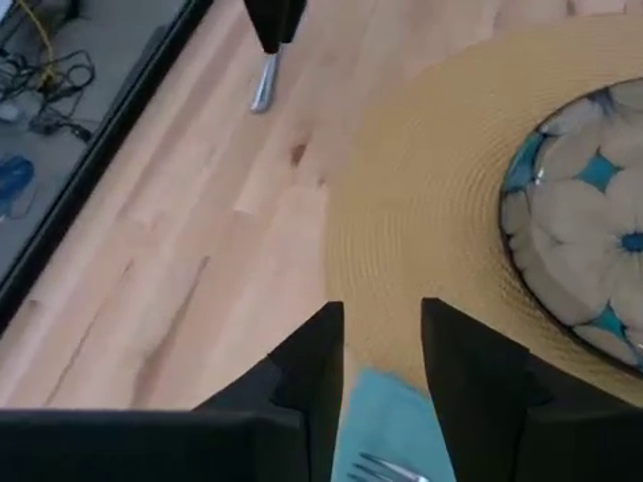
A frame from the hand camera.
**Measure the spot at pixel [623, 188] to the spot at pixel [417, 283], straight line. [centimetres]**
15.1

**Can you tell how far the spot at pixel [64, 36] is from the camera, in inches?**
97.5

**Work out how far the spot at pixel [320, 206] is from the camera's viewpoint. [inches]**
14.6

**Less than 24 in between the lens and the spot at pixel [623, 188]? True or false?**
True

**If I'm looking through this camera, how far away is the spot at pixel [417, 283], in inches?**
12.1

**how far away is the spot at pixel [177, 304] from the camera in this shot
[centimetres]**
37.7

